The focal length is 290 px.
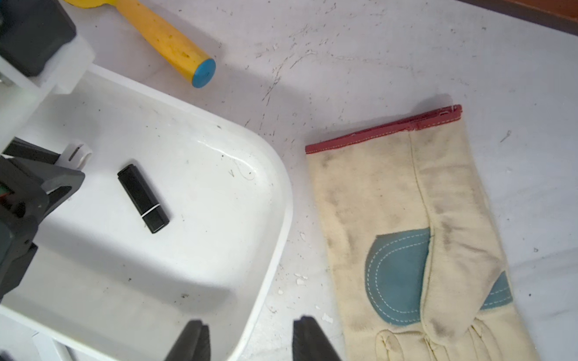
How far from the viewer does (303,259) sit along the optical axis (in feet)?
0.839

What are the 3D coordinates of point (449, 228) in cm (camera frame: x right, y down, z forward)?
(12.1, 3.4, 24.9)

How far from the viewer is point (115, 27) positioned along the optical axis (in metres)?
0.236

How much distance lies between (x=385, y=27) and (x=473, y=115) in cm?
10.1

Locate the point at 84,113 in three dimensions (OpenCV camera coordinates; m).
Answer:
(-0.179, -0.054, 0.232)

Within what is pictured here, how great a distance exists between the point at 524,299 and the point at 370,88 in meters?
0.204

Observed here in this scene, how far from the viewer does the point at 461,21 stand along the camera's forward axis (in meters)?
0.267

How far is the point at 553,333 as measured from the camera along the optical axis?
0.906ft

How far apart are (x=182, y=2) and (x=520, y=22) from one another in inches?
11.35

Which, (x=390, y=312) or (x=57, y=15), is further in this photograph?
(x=390, y=312)

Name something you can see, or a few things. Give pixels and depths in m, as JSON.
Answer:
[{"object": "cream fabric glove", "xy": [423, 229], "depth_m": 0.256}]

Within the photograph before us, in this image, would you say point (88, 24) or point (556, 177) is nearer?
point (88, 24)

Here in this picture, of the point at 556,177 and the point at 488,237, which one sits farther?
the point at 556,177

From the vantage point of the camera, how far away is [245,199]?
24.8 cm

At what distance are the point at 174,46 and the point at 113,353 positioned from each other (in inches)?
8.08

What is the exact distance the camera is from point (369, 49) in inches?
10.23

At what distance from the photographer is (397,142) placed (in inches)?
9.86

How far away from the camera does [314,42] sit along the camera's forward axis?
0.255m
